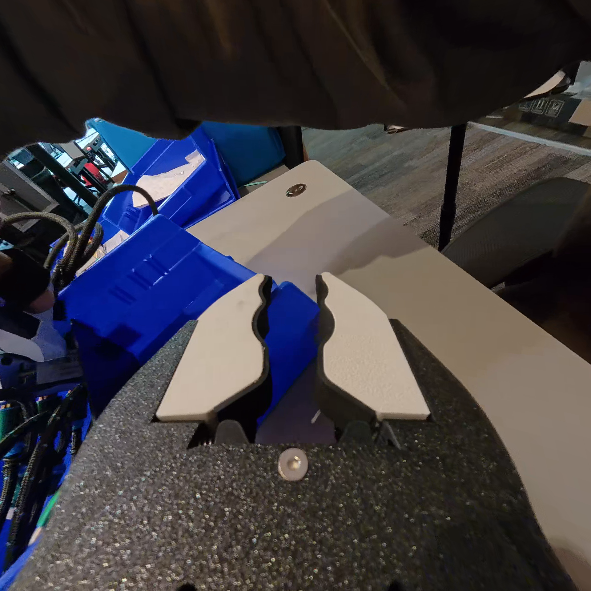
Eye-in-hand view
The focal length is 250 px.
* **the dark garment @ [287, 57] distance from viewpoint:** 14.7 cm
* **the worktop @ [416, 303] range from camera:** 21.4 cm
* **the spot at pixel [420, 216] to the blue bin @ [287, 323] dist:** 154.1 cm
